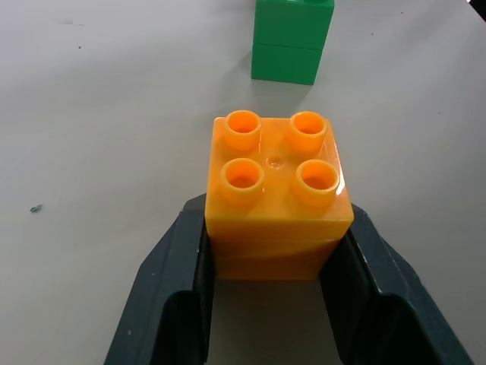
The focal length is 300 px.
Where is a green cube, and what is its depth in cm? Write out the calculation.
Pixel: (292, 39)
Edge pixels: (255, 19), (328, 25)
Size in pixels = sqrt((328 - 255)**2 + (25 - 19)**2) = 73 px
Real size ~ 3.1 cm
Depth = focal length * real size / size in pixels = 300 * 3.1 / 73 = 12.7 cm
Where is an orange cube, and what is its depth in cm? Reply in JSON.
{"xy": [277, 191], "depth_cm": 6.9}
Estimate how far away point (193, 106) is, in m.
0.14
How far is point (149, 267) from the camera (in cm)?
6.2
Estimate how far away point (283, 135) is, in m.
0.08
